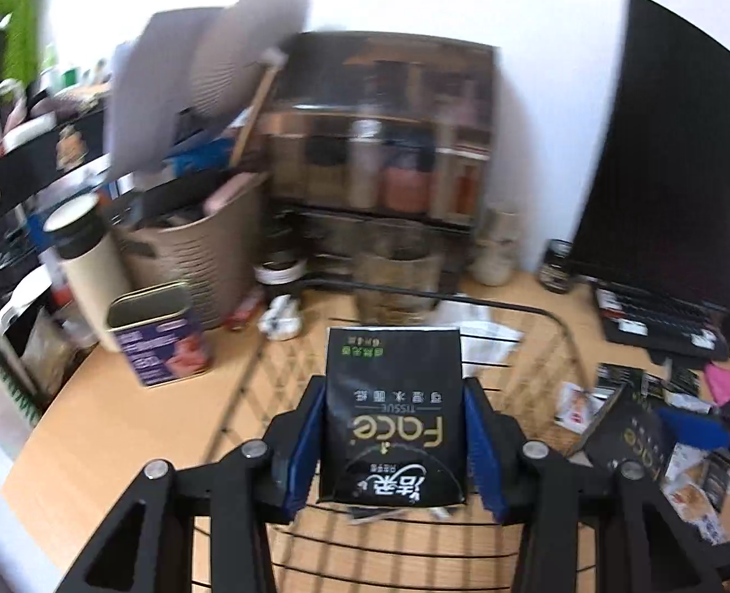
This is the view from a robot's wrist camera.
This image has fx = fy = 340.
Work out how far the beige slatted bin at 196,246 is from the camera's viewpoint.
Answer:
around 29.9 cm
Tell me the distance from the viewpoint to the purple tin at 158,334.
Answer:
around 26.8 cm
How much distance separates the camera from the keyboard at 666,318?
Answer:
around 37.1 cm
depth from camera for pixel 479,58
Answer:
around 28.7 cm
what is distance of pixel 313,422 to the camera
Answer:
around 9.3 cm
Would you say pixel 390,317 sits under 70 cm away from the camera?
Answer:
yes
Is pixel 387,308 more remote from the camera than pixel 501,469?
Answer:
yes
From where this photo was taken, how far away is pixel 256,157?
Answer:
around 35.5 cm
